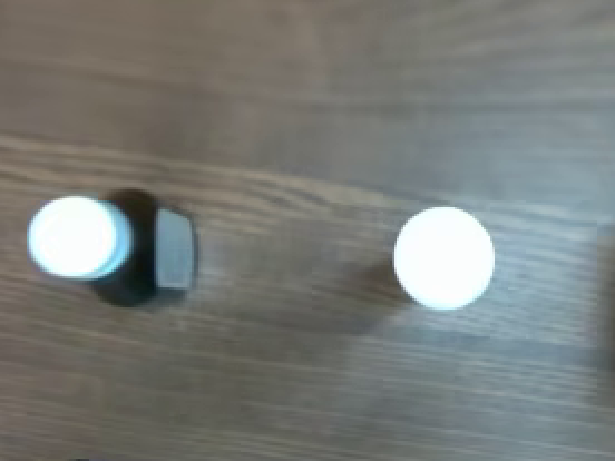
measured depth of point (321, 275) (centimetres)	38.4
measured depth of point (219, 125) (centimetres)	39.9
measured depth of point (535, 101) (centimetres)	38.0
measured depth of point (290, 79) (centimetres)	39.7
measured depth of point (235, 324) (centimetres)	38.7
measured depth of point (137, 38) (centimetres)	40.9
